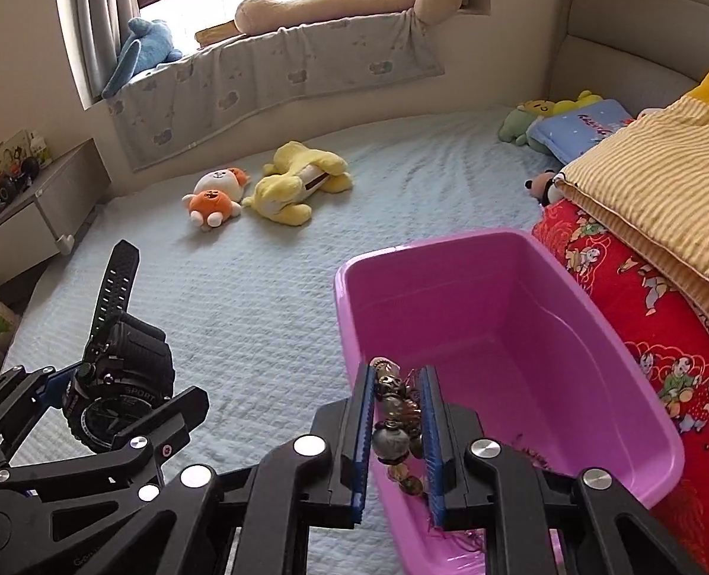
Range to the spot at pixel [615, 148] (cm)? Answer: approx. 38.0 cm
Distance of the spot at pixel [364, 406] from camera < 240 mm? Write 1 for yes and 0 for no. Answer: 1
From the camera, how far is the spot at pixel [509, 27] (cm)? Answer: approx. 99.9 cm
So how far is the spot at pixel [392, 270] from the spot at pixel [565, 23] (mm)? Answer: approx. 1332 mm
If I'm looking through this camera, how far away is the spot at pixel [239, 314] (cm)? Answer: approx. 63.5 cm
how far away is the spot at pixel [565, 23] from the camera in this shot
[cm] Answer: approx. 93.6 cm
